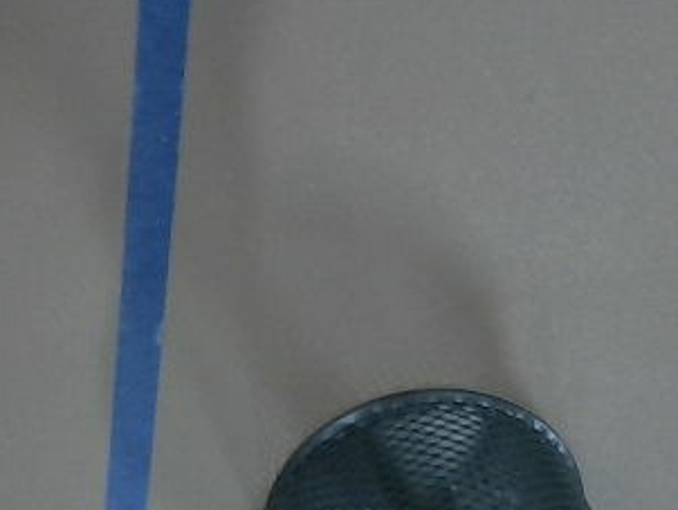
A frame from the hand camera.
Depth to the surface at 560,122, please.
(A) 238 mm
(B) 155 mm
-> (A) 238 mm
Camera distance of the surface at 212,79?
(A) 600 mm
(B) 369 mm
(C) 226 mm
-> (C) 226 mm
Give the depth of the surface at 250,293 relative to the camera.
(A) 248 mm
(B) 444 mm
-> (A) 248 mm
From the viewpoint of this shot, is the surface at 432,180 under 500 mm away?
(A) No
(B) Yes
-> (B) Yes
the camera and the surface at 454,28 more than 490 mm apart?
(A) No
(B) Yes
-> (A) No
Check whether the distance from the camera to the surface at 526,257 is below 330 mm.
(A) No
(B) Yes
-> (B) Yes
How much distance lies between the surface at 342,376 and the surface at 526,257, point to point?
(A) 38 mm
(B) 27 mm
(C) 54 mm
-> (C) 54 mm
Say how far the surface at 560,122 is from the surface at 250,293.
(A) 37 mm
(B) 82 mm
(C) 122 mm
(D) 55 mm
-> (B) 82 mm
